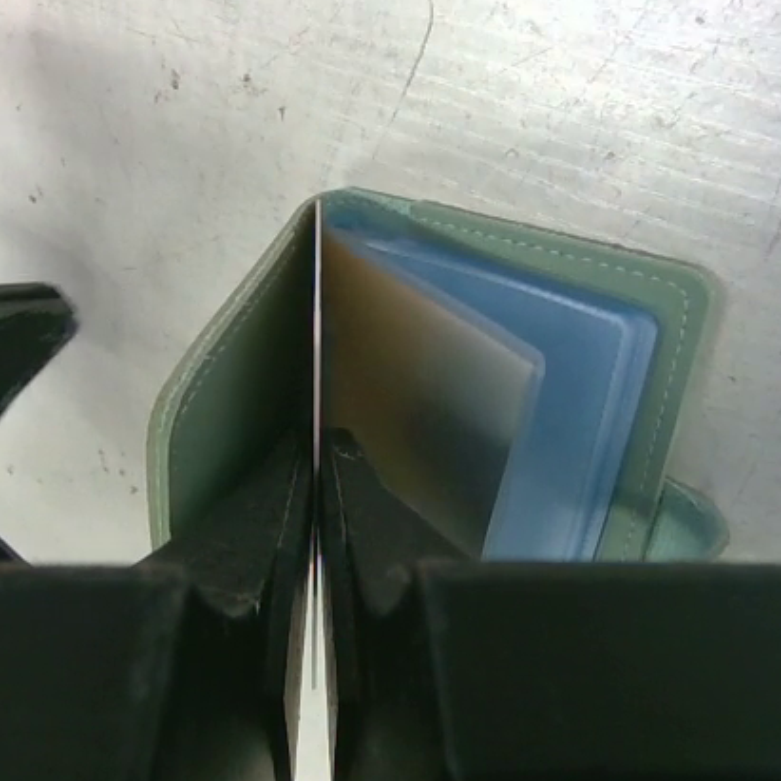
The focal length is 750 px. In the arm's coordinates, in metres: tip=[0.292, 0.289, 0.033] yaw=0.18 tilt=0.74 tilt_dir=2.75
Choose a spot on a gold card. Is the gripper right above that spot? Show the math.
Gold card: at (413, 392)
Where the gripper would land: (401, 377)
Error right in the picture ≈ 0.015 m
Error up in the picture ≈ 0.012 m
Picture right, in the arm's axes = (cos(yaw), sin(yaw)) = (cos(0.18), sin(0.18)) = (0.984, 0.179)
Picture up, in the arm's axes = (-sin(yaw), cos(yaw)) = (-0.179, 0.984)
Move = error right × picture right + error up × picture up = 0.015 × (0.984, 0.179) + 0.012 × (-0.179, 0.984) = (0.013, 0.014) m
Target = tip + move = (0.292, 0.289) + (0.013, 0.014) = (0.305, 0.303) m
Distance to move = √(0.013² + 0.014²) = 0.019 m
Lined up (within 0.02 m)? 0.019 < 0.02, so yes
